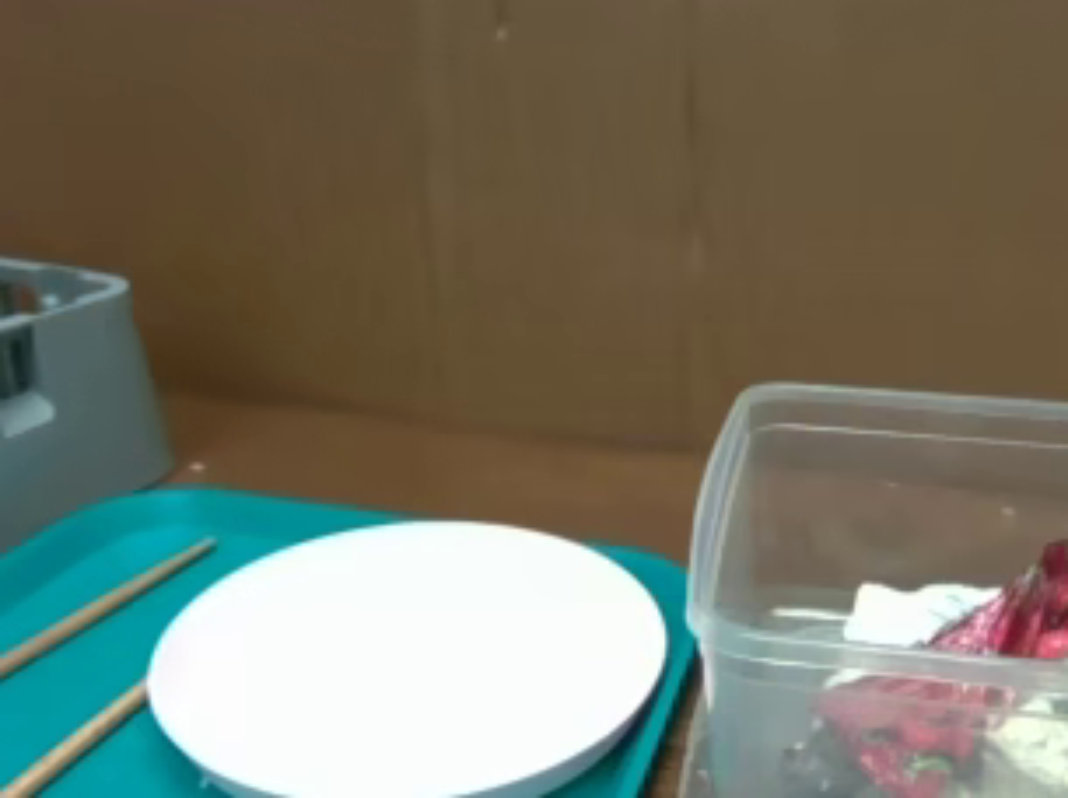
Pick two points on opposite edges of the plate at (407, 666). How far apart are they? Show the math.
Real size ≈ 17.9 cm
Edge pixels: (152, 675), (660, 675)
Apparent size = 660 - 152 = 508 px
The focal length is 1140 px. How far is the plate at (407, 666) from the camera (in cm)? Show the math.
Depth = focal length × real size / apparent size = 1140 × 17.9 / 508 = 40.2 cm
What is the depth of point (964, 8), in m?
0.518
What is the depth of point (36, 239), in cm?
70.2
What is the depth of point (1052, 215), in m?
0.549
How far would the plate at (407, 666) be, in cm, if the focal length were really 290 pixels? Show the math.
Depth = focal length × real size / apparent size = 290 × 17.9 / 508 = 10.2 cm
